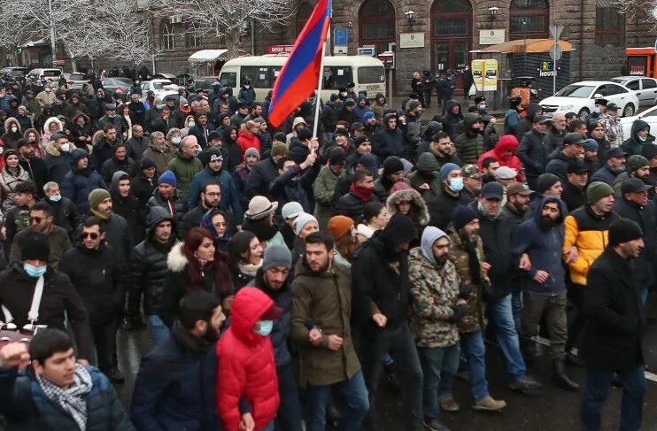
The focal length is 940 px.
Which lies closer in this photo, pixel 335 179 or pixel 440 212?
pixel 440 212

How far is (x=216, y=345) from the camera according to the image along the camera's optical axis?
15.0 feet

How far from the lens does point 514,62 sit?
130 ft

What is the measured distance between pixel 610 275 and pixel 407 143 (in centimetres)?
998

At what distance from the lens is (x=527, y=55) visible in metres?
38.8

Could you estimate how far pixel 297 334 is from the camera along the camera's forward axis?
573 cm

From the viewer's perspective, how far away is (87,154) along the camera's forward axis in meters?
11.4

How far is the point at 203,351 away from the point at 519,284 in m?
4.08

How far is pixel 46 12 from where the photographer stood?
2089 inches

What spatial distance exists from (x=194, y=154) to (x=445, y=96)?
23748 millimetres

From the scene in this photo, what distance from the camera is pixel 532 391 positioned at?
7610mm

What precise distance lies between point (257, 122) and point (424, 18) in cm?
3199

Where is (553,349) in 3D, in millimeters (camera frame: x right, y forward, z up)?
(1876, 7853, -1115)

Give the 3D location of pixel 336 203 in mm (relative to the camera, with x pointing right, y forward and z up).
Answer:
(79, 9066, 107)

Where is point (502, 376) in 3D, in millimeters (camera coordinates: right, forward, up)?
(1487, 8035, -1378)

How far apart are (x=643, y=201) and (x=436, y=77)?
99.5 feet

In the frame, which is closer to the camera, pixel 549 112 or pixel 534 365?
pixel 534 365

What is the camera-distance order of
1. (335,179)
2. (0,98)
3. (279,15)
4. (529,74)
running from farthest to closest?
(279,15) > (529,74) > (0,98) > (335,179)

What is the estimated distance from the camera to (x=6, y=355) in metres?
3.74

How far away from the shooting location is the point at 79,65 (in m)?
66.9

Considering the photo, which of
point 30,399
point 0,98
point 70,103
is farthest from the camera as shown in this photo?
point 0,98

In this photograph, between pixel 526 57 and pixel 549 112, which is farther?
pixel 526 57

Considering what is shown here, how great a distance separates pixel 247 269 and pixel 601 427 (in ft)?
9.58
